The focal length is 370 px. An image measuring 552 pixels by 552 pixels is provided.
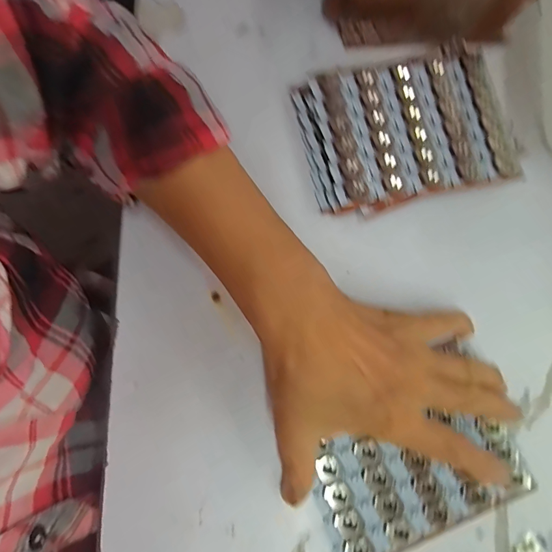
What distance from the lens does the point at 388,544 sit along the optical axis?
248 millimetres

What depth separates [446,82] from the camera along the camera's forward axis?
0.975 ft

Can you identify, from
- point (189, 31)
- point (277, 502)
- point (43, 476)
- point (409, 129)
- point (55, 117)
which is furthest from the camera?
point (189, 31)

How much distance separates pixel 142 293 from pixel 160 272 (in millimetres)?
23

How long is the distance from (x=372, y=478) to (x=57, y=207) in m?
0.498

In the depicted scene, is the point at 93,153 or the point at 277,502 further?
the point at 277,502

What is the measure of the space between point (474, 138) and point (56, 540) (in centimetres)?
40.6

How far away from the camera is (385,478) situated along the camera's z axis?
0.837ft

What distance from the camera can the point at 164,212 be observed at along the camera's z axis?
0.215m

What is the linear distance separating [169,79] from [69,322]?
0.555ft

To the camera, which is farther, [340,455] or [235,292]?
[340,455]

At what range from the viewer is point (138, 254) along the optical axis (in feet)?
0.974

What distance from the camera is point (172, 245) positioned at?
0.300 meters

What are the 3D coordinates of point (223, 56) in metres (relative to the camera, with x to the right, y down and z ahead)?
(-0.048, -0.201, 0.337)

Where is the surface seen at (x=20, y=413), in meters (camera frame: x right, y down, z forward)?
(-0.140, 0.076, 0.202)

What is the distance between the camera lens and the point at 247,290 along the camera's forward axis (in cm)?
21.0

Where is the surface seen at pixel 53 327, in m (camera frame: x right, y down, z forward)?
(-0.144, 0.034, 0.238)

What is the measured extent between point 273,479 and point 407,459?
97mm

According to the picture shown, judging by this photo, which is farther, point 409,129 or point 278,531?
point 409,129

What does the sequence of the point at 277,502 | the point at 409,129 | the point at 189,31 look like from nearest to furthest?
1. the point at 277,502
2. the point at 409,129
3. the point at 189,31

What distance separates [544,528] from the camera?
0.259 metres

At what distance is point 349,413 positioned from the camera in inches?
8.15

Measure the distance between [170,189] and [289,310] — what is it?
97 mm
